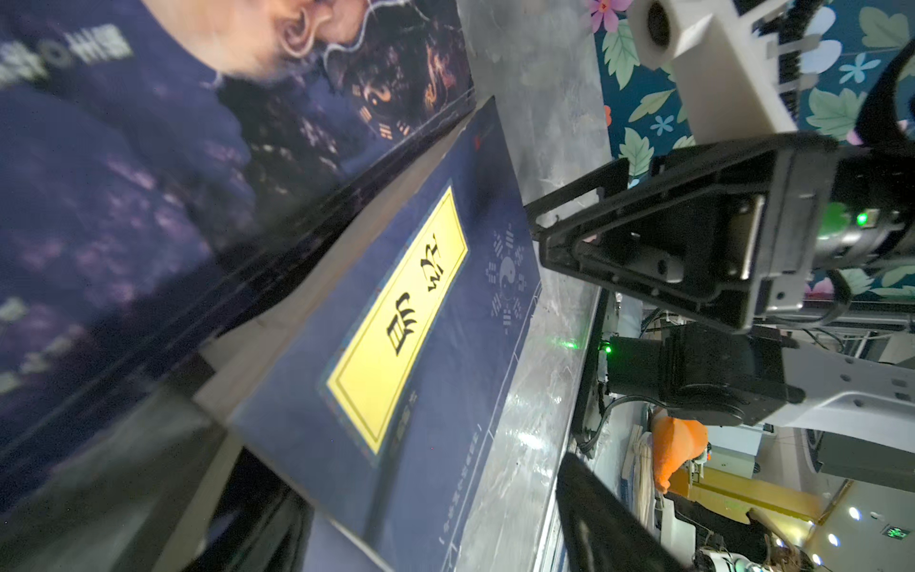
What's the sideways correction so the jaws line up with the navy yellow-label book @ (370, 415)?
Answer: 1.8 centimeters left, roughly.
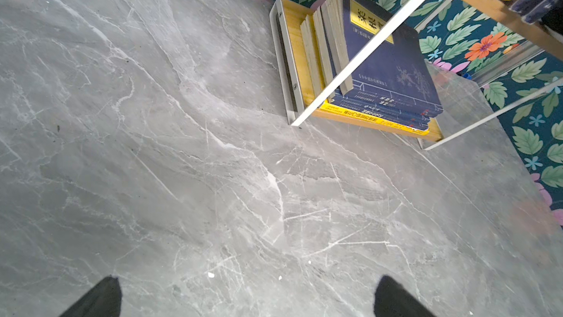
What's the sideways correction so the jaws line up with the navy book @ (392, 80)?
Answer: 18.7 centimeters right, roughly.
